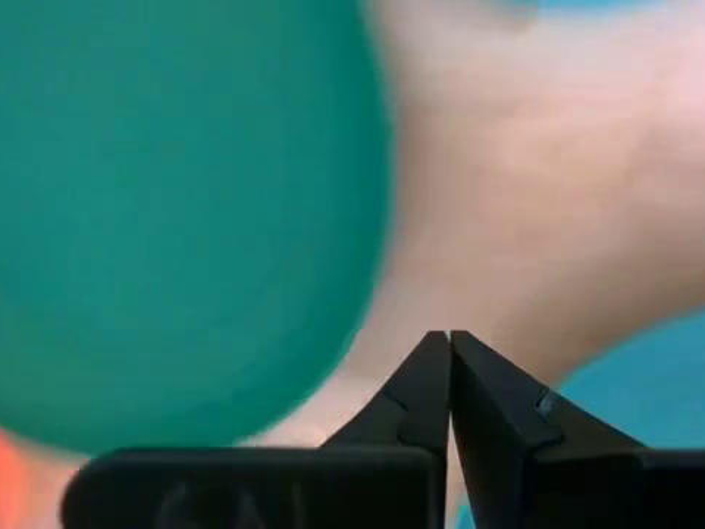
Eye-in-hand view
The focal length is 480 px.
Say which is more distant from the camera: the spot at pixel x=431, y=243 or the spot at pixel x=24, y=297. spot at pixel x=24, y=297
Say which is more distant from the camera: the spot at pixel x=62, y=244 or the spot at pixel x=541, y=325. spot at pixel x=62, y=244
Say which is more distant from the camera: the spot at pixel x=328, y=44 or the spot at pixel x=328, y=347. spot at pixel x=328, y=347
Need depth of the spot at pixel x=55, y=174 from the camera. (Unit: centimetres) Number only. 20.6
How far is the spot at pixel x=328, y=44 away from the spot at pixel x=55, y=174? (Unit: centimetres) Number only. 12.5
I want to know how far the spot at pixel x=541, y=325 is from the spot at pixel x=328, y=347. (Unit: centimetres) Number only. 8.9
